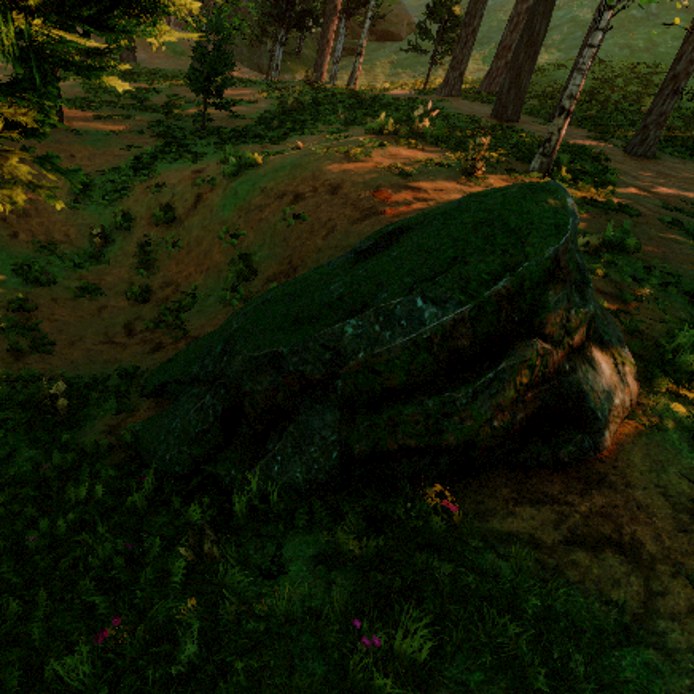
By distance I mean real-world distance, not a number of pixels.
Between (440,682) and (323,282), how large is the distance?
12.1 feet

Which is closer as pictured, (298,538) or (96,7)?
(96,7)

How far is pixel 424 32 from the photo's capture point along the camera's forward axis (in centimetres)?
2885

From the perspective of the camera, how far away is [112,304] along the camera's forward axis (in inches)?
434

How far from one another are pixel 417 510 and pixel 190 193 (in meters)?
10.7

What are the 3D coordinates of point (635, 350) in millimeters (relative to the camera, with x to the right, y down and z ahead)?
(3227, 33, 5993)

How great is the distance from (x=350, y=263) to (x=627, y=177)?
1106 cm

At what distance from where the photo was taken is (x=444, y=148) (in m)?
12.5

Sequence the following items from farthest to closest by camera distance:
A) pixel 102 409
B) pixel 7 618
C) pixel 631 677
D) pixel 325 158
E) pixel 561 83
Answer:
pixel 561 83 > pixel 325 158 > pixel 102 409 > pixel 7 618 > pixel 631 677

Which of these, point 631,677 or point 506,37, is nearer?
point 631,677

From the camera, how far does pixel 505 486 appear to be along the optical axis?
4476 mm

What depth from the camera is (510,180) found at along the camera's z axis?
1080 centimetres

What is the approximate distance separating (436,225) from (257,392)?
232cm

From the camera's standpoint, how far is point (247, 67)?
40.5 metres

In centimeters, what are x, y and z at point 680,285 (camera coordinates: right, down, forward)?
(490, -92, 789)

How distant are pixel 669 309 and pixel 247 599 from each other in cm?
651

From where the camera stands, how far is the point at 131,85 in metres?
24.7

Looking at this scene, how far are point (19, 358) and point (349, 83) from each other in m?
22.8

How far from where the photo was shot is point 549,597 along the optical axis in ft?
11.9

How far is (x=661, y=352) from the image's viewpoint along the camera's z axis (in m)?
6.14

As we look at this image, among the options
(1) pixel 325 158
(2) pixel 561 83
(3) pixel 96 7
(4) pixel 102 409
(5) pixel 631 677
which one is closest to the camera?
(3) pixel 96 7

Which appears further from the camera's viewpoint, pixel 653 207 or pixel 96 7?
pixel 653 207

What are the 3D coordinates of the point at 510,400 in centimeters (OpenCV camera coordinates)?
(134, 44, 436)
